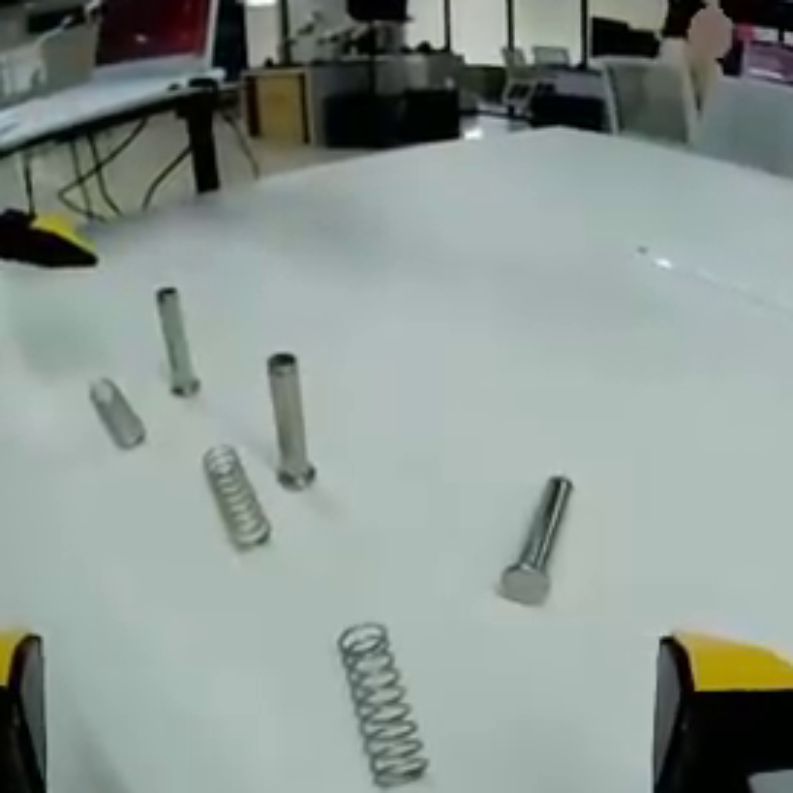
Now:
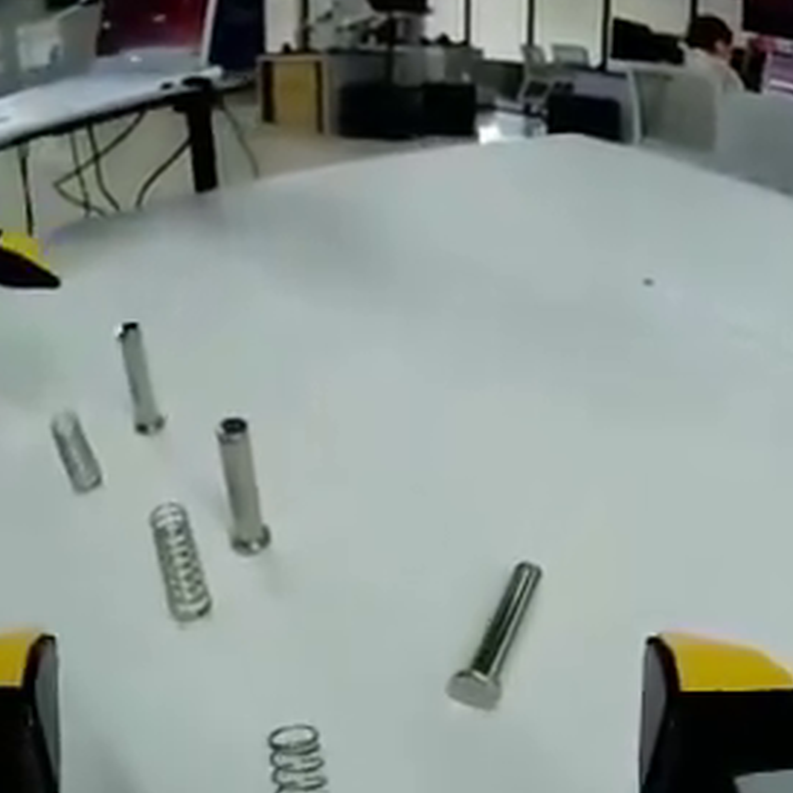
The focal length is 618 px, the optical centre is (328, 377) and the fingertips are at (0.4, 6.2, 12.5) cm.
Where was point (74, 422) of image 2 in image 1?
[112, 388]
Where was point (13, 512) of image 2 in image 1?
[56, 474]
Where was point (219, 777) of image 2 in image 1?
[292, 686]
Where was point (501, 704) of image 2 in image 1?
[549, 598]
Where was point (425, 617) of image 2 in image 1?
[466, 532]
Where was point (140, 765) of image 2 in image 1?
[207, 692]
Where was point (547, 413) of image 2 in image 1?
[559, 362]
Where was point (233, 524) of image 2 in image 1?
[281, 461]
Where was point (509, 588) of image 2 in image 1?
[543, 499]
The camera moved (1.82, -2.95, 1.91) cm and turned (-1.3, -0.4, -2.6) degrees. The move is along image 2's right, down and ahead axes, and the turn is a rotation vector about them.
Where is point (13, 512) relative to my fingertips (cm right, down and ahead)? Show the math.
Match in image 1: (56, 474)
Lens distortion: too large to triangulate
Depth by eye ≈ 25.5 cm
Right of the camera ≈ -14.6 cm
Down from the camera ≈ 6.3 cm
From the fingertips = (right, down, depth) − fingertips = (-14.6, 6.3, 25.5) − (0.4, 6.2, 12.5) = (-15.0, 0.1, 13.0) cm
Between the fingers? no
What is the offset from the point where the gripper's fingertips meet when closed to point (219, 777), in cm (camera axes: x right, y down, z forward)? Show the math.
Match in image 1: (292, 686)
Lens distortion: too large to triangulate
Depth by eye ≈ 15.5 cm
Right of the camera ≈ -3.3 cm
Down from the camera ≈ 12.0 cm
From the fingertips = (right, down, depth) − fingertips = (-3.3, 12.0, 15.5) − (0.4, 6.2, 12.5) = (-3.7, 5.8, 3.0) cm
Between the fingers? no
